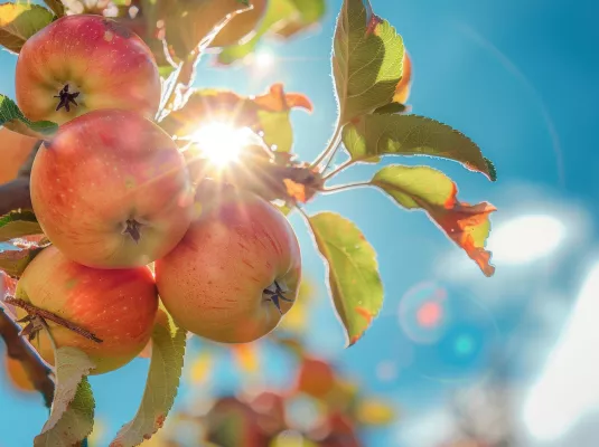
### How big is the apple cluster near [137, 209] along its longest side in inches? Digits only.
6.3

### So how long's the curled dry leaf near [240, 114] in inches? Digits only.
3.2

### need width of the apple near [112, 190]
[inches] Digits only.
2.7

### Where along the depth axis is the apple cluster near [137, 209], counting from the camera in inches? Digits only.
15.7

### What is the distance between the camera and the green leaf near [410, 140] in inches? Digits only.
17.2

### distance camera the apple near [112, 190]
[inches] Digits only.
15.5

